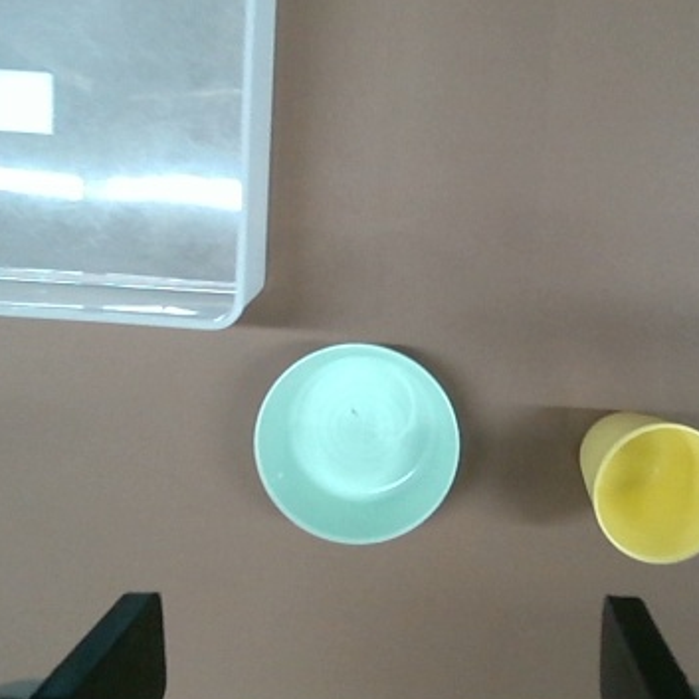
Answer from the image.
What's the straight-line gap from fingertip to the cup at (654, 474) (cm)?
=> 35.6
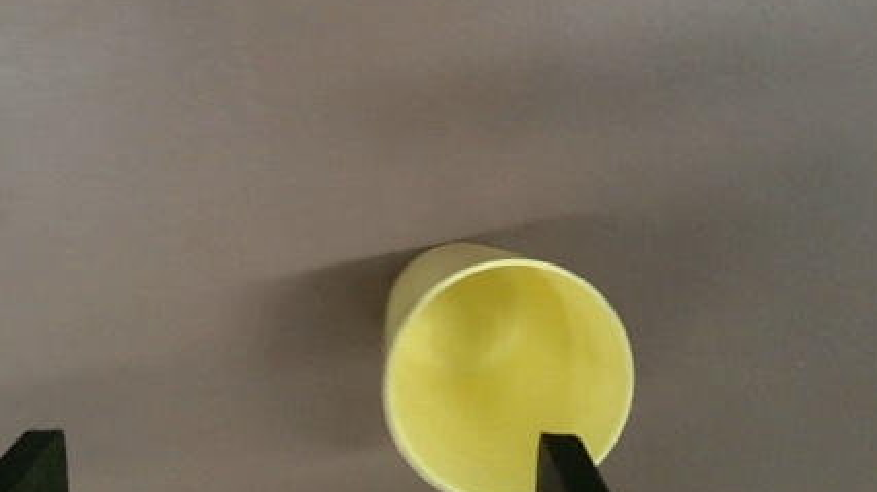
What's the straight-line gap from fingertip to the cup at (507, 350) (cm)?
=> 16.6
